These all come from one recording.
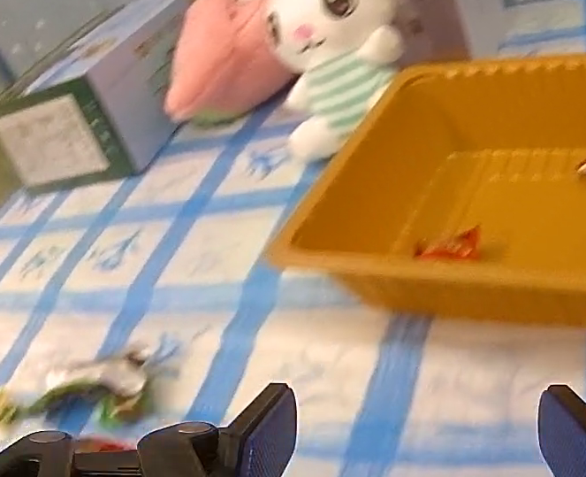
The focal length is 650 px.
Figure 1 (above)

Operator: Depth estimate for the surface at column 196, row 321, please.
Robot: About 47.4cm.
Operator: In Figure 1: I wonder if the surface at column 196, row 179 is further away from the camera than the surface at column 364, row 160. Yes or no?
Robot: yes
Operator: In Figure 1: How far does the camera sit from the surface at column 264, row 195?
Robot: Around 56.4cm.
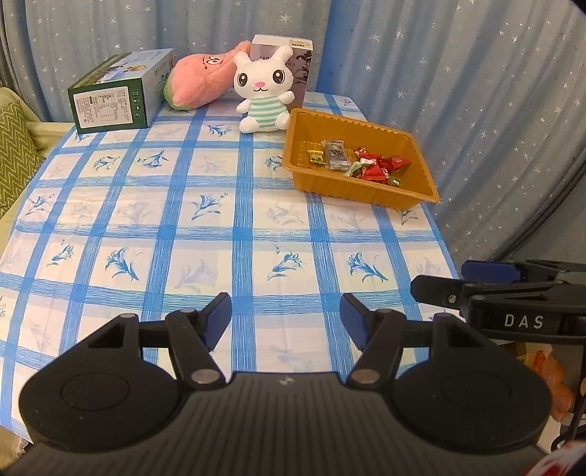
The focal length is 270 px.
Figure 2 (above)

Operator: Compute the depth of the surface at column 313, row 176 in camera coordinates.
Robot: I'd estimate 42.2cm.
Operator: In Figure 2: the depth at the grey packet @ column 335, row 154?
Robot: Estimated at 51.3cm.
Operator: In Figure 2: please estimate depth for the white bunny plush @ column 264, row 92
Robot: Maybe 49.8cm.
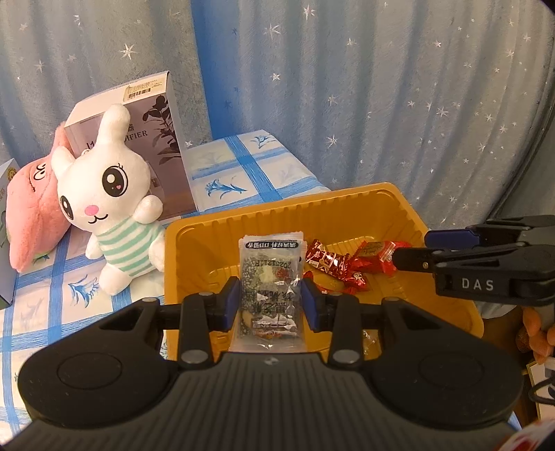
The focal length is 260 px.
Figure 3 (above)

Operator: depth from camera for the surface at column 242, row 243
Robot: The surface at column 242, row 243 sits about 16.6cm away.
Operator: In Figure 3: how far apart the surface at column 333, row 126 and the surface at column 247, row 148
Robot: Around 21.7cm, point to point.
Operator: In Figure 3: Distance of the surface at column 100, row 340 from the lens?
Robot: I'd estimate 5.8cm.
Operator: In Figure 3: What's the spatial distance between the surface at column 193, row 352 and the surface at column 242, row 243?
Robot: Straight line: 10.6cm.
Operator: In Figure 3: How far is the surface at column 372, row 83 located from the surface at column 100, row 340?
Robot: roughly 57.5cm
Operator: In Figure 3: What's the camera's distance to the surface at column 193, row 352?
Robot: Close to 6.2cm.
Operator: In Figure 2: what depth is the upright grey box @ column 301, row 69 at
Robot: About 53.3cm.
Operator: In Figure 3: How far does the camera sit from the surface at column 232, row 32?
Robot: 39.6cm.
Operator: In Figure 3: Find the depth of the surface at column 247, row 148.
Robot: It's roughly 48.7cm from the lens.
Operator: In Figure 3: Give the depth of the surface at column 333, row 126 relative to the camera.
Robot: Its depth is about 56.0cm.
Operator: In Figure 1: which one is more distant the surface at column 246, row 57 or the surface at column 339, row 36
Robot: The surface at column 246, row 57, I'd say.
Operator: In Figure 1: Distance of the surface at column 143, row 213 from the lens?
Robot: The depth is 63.2cm.
